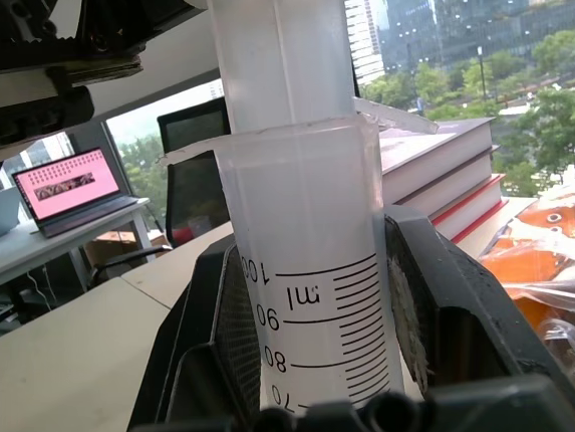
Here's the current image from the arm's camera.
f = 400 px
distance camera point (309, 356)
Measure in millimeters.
Maybe 86 millimeters.
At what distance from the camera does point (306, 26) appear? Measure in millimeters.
Approximately 77 millimeters.
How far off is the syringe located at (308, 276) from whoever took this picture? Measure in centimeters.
Roughly 8.1 centimeters from the viewpoint.
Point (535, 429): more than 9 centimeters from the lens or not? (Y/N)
N
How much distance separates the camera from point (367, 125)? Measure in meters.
It's about 0.080 meters away.
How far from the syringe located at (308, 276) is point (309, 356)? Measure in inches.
The distance is about 0.7 inches.
